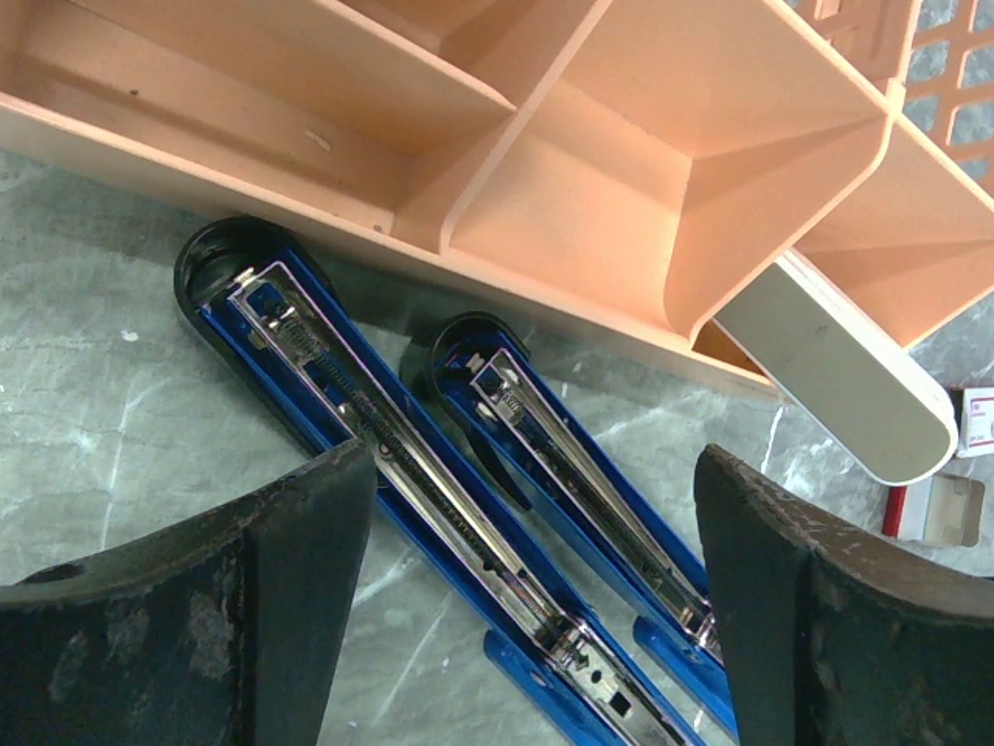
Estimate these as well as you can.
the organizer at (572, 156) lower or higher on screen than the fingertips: higher
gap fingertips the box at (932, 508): 298 mm
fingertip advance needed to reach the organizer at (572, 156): 79 mm
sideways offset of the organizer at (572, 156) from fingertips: 9 mm to the right
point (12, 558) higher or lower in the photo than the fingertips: lower
